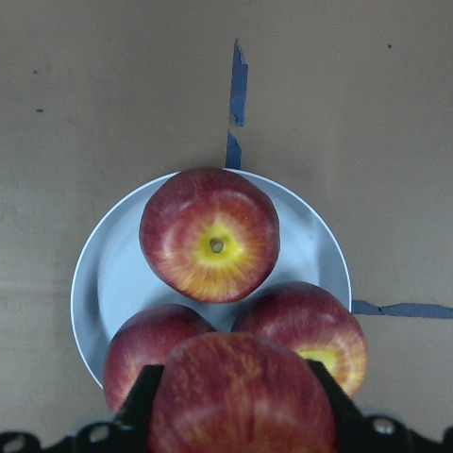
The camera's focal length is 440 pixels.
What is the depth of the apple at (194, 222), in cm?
23.6
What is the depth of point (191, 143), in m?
0.287
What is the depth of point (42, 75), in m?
0.278
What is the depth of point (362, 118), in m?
0.285
